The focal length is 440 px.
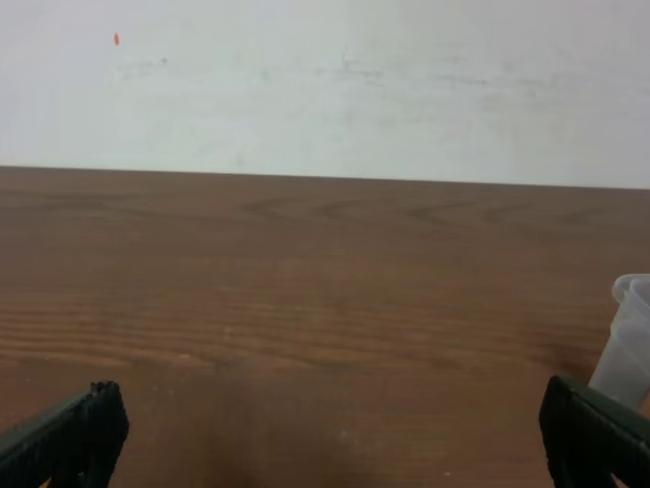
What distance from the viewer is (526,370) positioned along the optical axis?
331 mm

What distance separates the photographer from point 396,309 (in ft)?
1.257

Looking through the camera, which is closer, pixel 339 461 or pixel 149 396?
pixel 339 461

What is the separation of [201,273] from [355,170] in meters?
0.285

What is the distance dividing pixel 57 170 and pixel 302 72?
1.173 feet

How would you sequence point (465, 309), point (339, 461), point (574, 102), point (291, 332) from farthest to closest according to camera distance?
point (574, 102) > point (465, 309) > point (291, 332) > point (339, 461)

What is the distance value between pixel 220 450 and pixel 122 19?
487 mm

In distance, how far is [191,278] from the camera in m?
0.404

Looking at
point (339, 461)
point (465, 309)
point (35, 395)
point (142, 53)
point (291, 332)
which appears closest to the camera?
point (339, 461)

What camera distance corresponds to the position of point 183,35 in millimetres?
517

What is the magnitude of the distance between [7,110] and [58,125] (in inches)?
2.47

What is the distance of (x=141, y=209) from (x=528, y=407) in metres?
0.438

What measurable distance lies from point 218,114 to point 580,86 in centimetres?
46.8

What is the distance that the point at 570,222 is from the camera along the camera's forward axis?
21.43 inches

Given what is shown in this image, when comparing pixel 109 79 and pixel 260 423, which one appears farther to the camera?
pixel 109 79

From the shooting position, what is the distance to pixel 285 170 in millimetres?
608

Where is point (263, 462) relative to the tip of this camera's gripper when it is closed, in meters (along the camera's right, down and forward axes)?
(-0.035, 0.095, 0.162)

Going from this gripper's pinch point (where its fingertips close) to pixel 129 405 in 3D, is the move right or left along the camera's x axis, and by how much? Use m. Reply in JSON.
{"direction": "left", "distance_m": 0.127}

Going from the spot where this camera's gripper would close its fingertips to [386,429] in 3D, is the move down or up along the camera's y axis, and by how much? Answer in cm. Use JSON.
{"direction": "down", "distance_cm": 8.5}

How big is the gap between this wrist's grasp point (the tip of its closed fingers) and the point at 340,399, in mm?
217

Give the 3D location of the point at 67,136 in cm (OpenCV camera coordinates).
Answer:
(-33.9, -14.1, 57.3)

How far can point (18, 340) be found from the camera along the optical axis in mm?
327

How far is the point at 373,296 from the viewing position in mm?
398

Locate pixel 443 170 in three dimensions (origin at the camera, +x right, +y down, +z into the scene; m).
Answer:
(0.166, -0.103, 0.617)

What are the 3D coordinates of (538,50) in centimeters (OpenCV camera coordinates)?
(26.4, -23.9, 54.1)

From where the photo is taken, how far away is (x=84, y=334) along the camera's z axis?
337 millimetres

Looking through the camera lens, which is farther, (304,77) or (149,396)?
(304,77)
